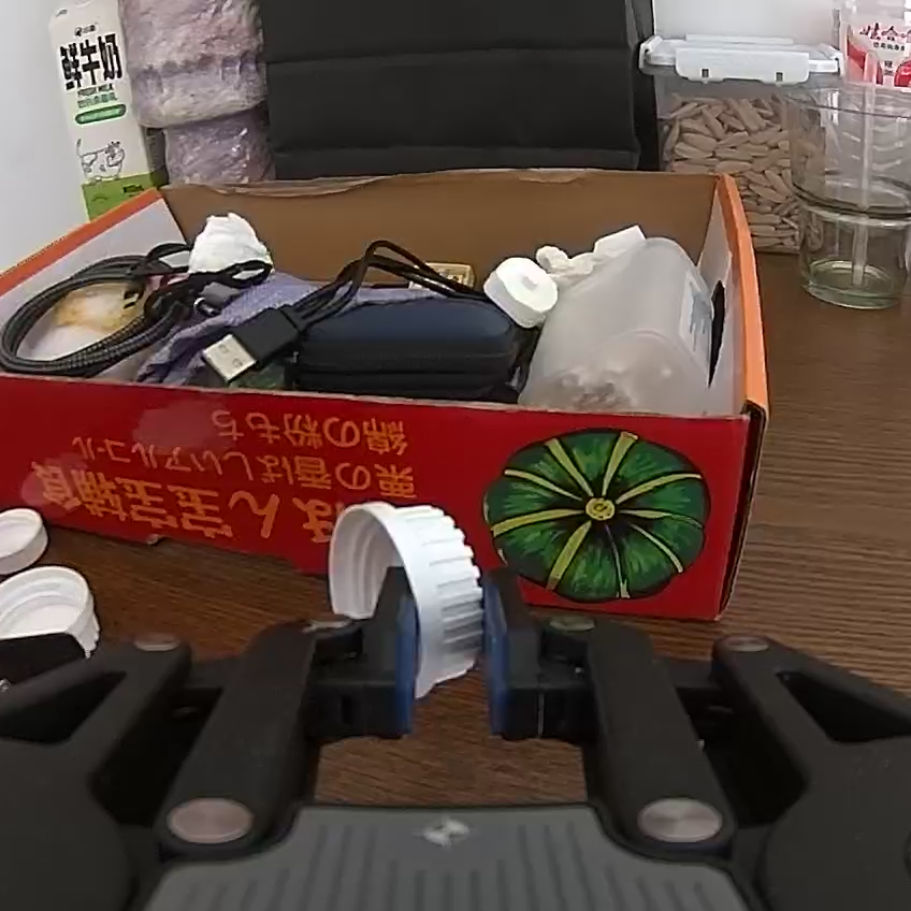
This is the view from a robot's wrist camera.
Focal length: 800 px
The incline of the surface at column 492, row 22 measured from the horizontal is 89°.
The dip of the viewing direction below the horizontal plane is 34°.
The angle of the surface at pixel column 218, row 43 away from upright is 3°.
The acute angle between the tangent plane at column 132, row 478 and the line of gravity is 4°.
